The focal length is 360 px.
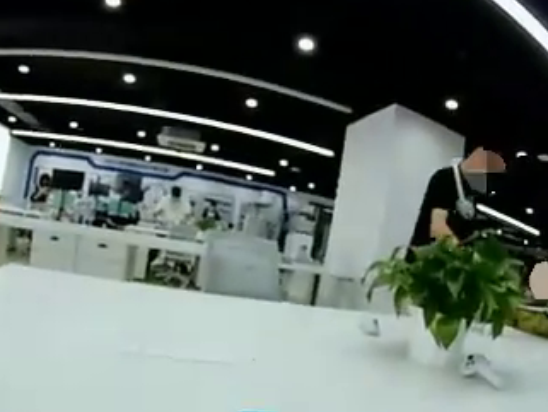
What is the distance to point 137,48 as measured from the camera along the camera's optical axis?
11.185 feet

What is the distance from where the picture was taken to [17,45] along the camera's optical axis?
3028 millimetres

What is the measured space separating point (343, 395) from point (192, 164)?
4.819 meters

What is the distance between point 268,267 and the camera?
2008 millimetres

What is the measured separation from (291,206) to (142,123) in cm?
250.3

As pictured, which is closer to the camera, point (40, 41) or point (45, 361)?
point (45, 361)

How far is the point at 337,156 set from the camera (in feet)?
17.009

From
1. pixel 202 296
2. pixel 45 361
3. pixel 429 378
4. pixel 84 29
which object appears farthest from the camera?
pixel 84 29

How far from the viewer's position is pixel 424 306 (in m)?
0.727

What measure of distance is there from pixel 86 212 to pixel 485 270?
17.035 feet

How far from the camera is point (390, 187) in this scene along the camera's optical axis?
10.745 ft

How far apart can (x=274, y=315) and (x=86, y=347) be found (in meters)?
0.607

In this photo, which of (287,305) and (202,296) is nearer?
(202,296)

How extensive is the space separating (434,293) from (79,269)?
2.476m

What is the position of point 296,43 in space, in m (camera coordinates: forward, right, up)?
(3.098, 0.225, 1.509)

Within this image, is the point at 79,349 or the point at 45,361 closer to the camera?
the point at 45,361

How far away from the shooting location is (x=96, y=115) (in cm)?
491.1

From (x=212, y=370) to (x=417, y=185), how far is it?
323.2 centimetres

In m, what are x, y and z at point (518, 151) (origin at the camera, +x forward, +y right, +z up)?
(3.751, 3.062, 0.797)

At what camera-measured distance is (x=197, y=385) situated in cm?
45.5

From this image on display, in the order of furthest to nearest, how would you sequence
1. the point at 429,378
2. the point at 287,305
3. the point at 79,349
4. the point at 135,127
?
the point at 135,127
the point at 287,305
the point at 429,378
the point at 79,349

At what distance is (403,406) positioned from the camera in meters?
0.494

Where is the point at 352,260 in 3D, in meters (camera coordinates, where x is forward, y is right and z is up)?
(3.463, 0.778, -0.524)
